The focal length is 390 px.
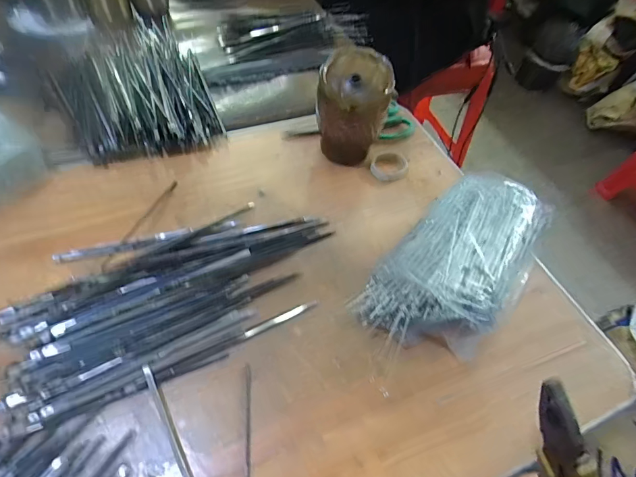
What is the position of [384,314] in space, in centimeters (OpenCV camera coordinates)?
(6.0, 6.9, 35.3)

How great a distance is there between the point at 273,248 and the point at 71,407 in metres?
0.220

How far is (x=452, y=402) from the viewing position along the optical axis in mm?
337

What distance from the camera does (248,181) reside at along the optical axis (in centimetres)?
47.4

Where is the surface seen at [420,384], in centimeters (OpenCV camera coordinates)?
(9.1, 12.9, 34.2)

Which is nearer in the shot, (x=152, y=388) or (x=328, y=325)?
(x=152, y=388)

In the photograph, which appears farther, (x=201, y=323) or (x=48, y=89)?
(x=48, y=89)

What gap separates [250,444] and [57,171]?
0.383 metres

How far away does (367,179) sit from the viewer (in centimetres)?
49.7

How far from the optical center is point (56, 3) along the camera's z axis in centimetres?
61.1

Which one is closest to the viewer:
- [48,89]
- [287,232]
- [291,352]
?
[291,352]

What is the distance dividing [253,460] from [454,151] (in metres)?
1.128

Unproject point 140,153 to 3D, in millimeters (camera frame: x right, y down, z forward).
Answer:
(-220, -105, 483)

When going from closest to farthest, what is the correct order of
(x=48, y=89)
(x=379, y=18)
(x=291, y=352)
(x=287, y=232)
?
1. (x=291, y=352)
2. (x=287, y=232)
3. (x=48, y=89)
4. (x=379, y=18)

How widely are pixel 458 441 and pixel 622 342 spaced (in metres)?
0.285

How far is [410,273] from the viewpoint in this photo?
0.372 meters

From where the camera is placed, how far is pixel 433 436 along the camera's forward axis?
32.5cm

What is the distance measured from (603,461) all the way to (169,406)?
540 millimetres

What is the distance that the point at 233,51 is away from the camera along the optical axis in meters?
0.626

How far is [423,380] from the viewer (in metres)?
0.344

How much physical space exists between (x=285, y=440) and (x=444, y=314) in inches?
6.70

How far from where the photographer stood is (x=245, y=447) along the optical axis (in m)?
0.306

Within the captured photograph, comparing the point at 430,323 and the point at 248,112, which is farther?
the point at 248,112
